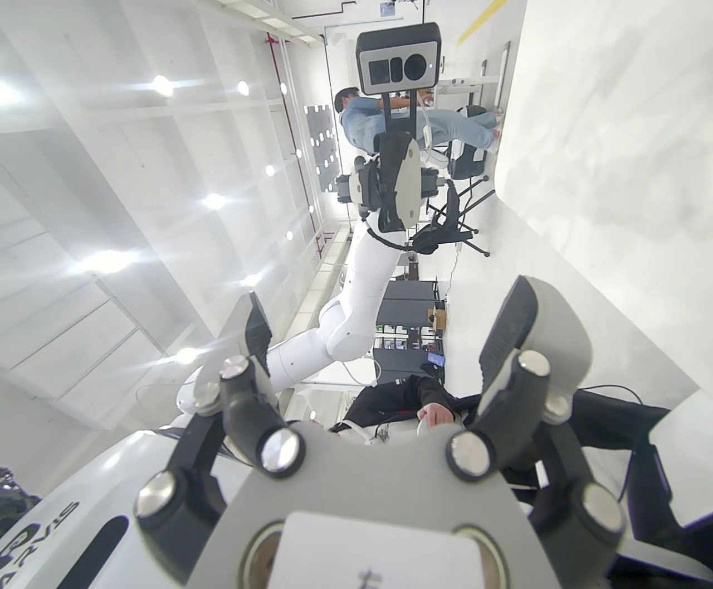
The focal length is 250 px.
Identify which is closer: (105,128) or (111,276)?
(105,128)

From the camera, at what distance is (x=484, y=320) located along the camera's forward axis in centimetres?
252.6

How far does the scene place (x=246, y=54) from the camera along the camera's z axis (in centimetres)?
468.9

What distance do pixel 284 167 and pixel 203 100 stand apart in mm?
1781

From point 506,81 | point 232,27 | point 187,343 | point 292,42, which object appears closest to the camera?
point 506,81

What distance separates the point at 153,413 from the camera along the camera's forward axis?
3.548 metres

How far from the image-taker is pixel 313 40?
5.406 metres

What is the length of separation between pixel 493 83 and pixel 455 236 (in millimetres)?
1408

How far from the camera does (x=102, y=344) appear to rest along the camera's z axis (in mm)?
3169

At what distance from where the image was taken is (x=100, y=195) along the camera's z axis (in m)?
3.072

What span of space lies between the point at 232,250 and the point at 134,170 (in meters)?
1.600

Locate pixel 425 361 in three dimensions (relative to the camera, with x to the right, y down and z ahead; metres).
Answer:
(0.786, 1.405, 4.070)

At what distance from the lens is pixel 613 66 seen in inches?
7.85

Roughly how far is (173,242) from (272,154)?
2755 millimetres

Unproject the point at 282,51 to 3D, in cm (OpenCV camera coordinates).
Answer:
(-203.8, -479.2, 531.1)

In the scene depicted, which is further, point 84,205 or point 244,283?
point 244,283

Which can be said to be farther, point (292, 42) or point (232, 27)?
point (292, 42)

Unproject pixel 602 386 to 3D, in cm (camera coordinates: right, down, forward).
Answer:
(92.5, 45.5, 102.1)

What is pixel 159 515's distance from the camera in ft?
0.167

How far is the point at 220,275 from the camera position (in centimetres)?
421.4

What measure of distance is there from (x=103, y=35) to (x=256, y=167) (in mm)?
2265

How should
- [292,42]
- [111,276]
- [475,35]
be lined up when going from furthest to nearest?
[292,42] → [111,276] → [475,35]

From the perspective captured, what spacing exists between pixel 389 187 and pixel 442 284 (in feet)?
14.611
